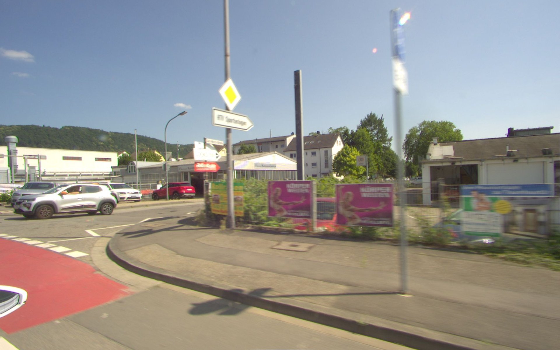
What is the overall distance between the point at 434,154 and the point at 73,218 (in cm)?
3191

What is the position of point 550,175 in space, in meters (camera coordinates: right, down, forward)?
(17.84, -0.32, 18.91)

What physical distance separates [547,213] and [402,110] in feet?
10.5

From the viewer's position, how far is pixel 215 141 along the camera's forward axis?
9.88m

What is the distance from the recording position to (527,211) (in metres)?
4.57

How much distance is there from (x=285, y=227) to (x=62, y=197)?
10297mm

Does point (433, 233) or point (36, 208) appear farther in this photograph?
point (36, 208)

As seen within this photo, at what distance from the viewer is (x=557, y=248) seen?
431cm

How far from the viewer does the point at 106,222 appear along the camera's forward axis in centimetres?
1033

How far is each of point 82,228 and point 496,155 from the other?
29266 millimetres

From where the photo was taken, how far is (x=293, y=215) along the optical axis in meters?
6.68

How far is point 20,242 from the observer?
22.1 ft

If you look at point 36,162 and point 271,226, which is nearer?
point 271,226

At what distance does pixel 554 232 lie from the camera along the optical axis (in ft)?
14.5

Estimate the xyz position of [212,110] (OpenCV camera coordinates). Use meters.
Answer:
(-1.55, -1.54, 6.56)

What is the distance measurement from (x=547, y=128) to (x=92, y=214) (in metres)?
64.1

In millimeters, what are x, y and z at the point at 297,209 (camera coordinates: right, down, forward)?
(394, 644, 6597)

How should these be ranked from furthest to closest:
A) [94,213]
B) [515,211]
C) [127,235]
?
[94,213]
[127,235]
[515,211]

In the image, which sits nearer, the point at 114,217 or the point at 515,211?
the point at 515,211

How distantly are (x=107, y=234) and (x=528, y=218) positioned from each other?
923 cm

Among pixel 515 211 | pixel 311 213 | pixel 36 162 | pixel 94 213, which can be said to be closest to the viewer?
pixel 515 211

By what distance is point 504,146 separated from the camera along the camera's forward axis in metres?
29.3

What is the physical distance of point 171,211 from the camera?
14.5 metres
